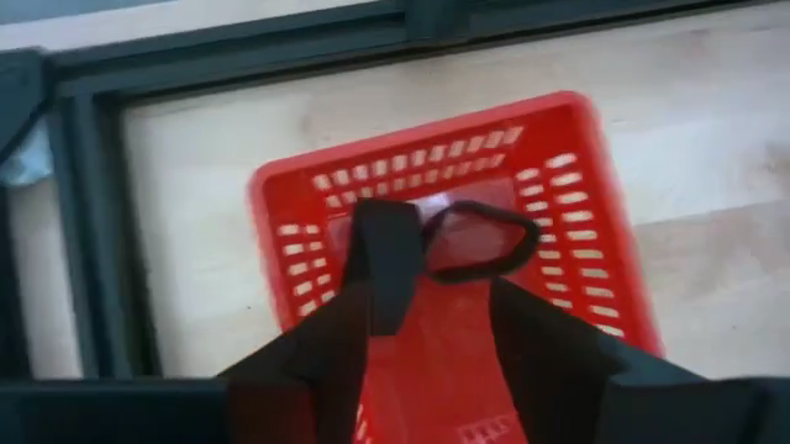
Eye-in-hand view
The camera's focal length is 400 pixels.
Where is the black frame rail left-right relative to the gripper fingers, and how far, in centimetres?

13.8 centimeters left

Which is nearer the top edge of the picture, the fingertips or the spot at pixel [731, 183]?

the spot at pixel [731, 183]

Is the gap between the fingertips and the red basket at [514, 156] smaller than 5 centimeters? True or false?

false

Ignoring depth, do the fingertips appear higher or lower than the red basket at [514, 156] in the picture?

lower

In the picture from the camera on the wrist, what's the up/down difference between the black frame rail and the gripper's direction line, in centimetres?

5.4 centimeters up

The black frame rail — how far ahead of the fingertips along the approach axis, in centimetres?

7.1 centimeters

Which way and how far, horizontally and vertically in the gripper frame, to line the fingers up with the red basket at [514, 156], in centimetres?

3.7 centimeters right, then 2.6 centimeters up

